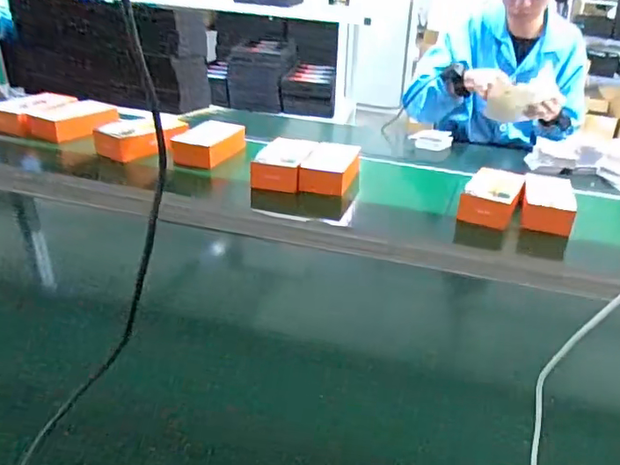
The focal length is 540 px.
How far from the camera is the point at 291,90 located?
7.765ft

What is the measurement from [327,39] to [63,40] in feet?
3.706

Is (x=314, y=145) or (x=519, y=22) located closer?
(x=314, y=145)

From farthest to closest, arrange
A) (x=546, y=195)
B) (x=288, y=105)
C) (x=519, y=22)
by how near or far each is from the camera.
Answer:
(x=288, y=105), (x=519, y=22), (x=546, y=195)

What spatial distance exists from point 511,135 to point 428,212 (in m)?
0.328

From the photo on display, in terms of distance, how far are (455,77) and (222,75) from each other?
45.15 inches

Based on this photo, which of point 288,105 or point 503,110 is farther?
point 288,105

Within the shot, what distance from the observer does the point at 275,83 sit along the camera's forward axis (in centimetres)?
234.7

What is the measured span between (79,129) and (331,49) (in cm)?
135.8

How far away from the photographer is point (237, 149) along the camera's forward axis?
1317 mm

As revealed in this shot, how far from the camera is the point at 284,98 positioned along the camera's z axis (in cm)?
235.7

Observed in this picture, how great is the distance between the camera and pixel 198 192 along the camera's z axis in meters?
1.219

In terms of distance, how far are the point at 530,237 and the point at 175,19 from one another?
1.098 metres

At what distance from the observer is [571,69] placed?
4.803ft

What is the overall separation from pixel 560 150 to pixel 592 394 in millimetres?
698

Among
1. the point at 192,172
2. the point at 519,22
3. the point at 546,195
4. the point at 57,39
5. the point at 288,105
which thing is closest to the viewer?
the point at 546,195

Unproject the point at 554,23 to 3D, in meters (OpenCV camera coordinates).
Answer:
(0.661, -0.565, 1.403)

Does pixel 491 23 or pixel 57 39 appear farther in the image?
pixel 57 39

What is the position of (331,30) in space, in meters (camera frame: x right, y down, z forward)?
(0.109, -0.892, 2.427)

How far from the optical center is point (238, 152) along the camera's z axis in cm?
132.2

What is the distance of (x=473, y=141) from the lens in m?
1.528

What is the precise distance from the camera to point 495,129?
1.515 metres

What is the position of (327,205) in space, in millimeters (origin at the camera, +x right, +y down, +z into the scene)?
(42, -58, 1158)
